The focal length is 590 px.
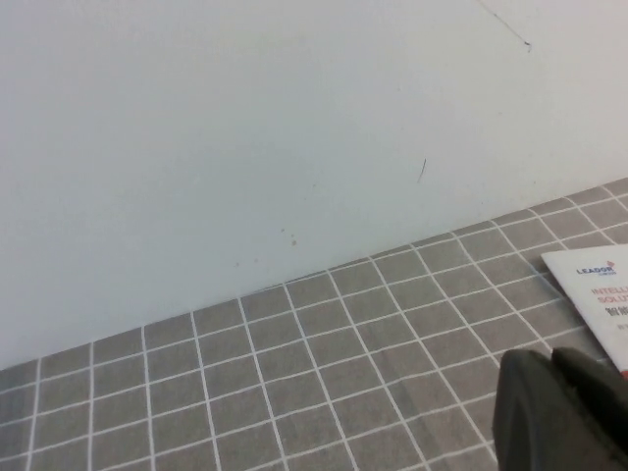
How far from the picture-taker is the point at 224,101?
1.631 ft

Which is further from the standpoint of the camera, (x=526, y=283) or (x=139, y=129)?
(x=526, y=283)

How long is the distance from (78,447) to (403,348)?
294 mm

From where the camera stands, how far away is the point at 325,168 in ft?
1.87

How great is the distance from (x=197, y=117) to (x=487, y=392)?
33.5 centimetres

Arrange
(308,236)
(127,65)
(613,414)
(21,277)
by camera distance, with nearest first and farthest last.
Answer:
(613,414) < (127,65) < (21,277) < (308,236)

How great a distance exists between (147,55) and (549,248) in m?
0.46

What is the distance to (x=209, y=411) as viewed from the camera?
51.4 cm

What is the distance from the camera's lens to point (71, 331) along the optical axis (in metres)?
0.59

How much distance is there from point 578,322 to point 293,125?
32.1 centimetres

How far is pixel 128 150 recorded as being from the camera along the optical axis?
497 mm

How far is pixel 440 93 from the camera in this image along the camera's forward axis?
0.55 metres

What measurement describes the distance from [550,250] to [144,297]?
43.4 cm

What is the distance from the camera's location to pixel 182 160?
518 mm

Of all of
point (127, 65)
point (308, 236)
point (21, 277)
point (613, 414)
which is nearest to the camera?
point (613, 414)

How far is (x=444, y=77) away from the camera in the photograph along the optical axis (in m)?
0.54

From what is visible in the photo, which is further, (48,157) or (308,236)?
(308,236)

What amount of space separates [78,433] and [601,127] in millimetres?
595

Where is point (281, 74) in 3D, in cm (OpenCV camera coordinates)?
(-2.4, -14.2, 49.8)

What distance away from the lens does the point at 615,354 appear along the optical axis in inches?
20.33

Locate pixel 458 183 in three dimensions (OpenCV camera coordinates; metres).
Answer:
(0.157, -0.063, 0.628)

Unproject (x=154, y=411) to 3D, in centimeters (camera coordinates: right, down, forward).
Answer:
(-13.6, 14.7, 52.2)

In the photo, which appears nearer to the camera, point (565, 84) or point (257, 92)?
point (257, 92)
